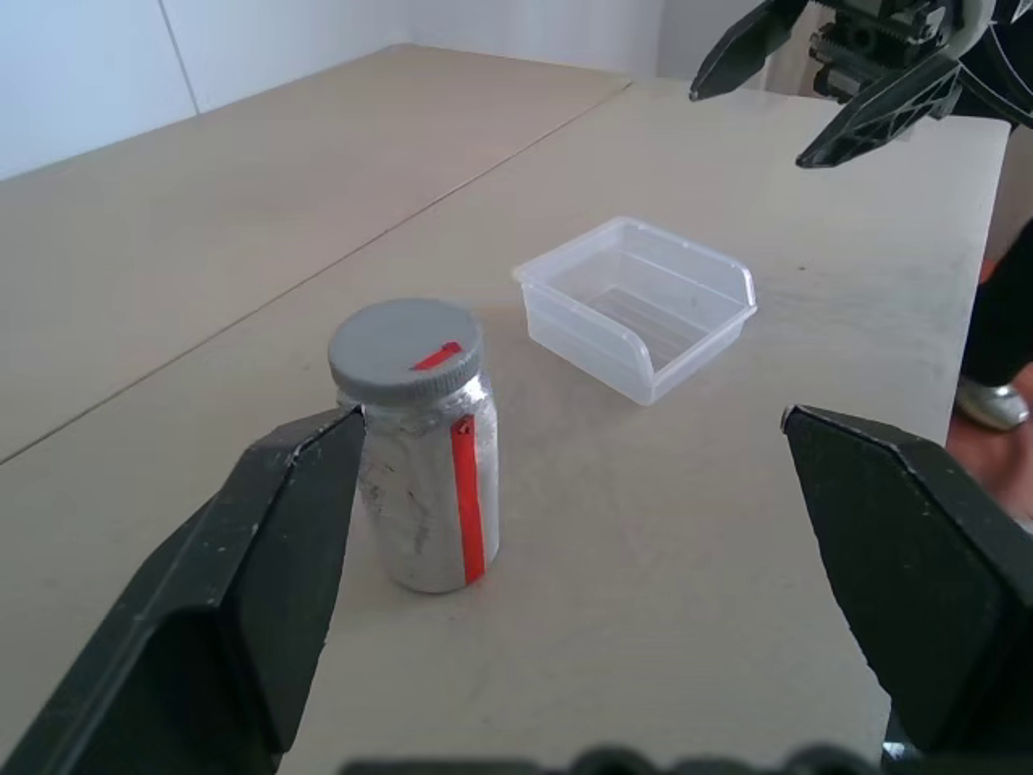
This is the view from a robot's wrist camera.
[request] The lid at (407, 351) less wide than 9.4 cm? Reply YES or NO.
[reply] YES
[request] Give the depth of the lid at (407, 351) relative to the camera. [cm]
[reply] approx. 19.6 cm
